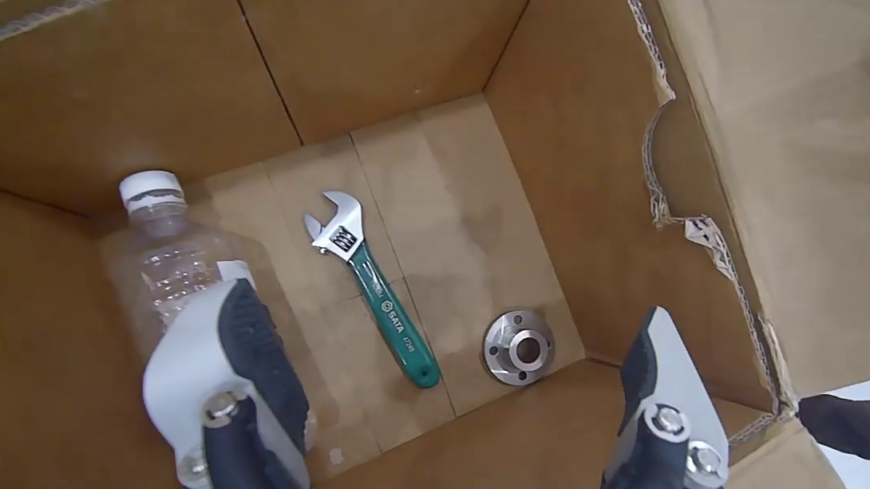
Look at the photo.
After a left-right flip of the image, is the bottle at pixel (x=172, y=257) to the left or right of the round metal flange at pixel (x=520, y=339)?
right

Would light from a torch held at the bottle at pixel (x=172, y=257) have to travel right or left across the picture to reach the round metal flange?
right

